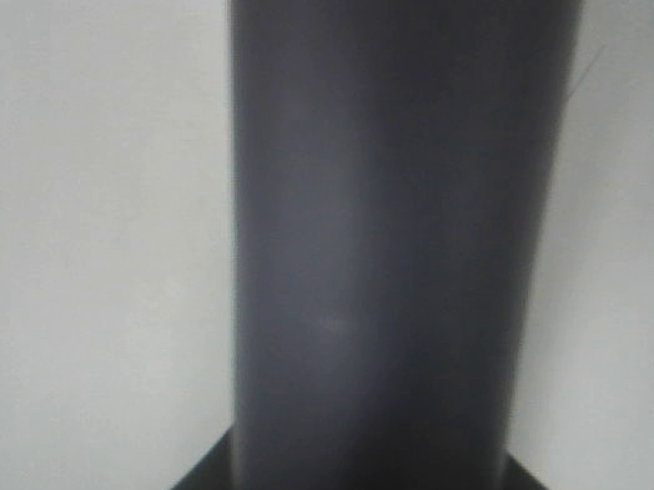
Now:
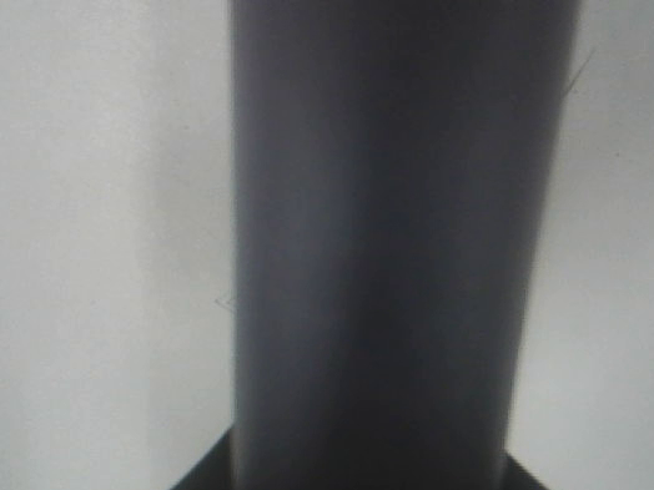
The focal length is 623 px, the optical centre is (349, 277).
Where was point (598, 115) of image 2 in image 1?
out of view
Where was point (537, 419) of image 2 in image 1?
[600, 289]
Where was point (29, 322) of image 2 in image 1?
[230, 165]
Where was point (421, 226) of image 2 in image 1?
moved
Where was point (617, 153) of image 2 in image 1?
out of view
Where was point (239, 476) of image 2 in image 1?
on the gripper
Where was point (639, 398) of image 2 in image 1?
out of view
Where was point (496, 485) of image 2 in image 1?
on the gripper
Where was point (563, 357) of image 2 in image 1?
[626, 235]
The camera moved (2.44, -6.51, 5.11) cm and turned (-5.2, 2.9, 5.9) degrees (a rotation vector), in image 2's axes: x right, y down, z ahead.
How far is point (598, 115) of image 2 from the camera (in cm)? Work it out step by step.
In image 1: out of view, so can't triangulate
Depth by eye ≈ 14.1 cm
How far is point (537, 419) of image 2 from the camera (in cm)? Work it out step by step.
In image 1: (600, 289)
Lens distortion: small
Without the rotation = (600, 289) rotated by (5.2, -2.9, -5.9) degrees = (562, 209)
Disparity in y = 209 - 419 = -210 px
Pixels from centre = 209 - 277 = -68 px
Depth = (focal length · move down - pixels from centre · move ahead) / disparity = (623 · (-6.51) - (-68) · 5.11) / (-210) = (-4055.73 - (-347.48)) / (-210) = -3708.25 / (-210) = 17.7 cm
